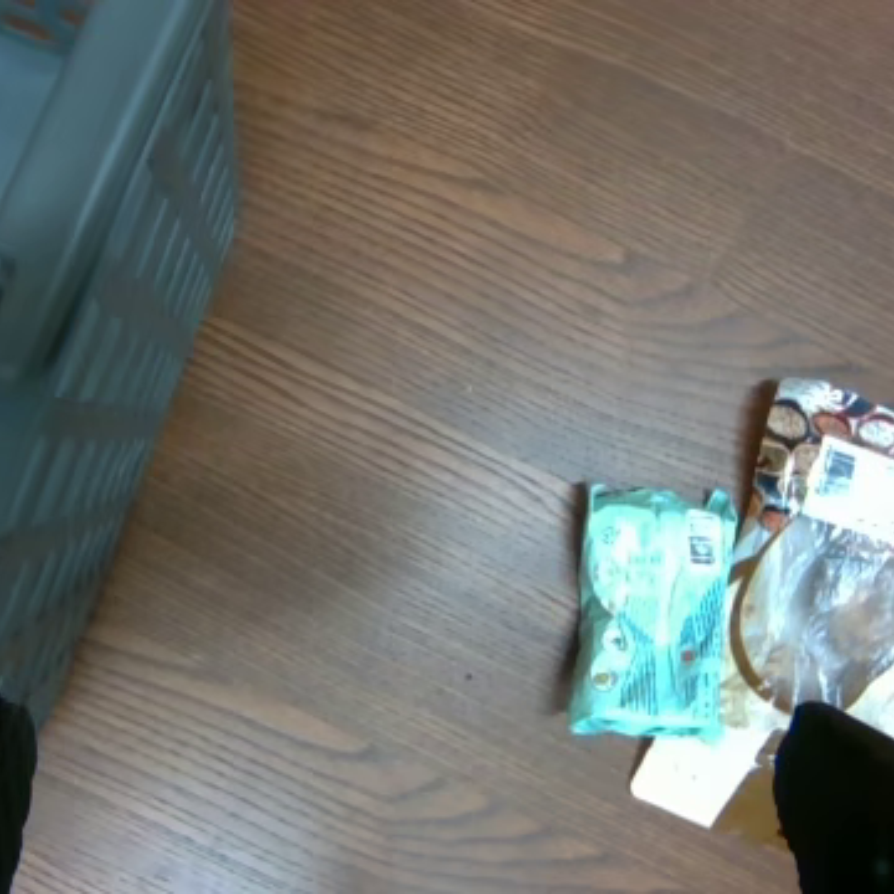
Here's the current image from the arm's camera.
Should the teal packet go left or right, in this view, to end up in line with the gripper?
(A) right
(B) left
B
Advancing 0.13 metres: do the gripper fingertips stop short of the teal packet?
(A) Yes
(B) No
A
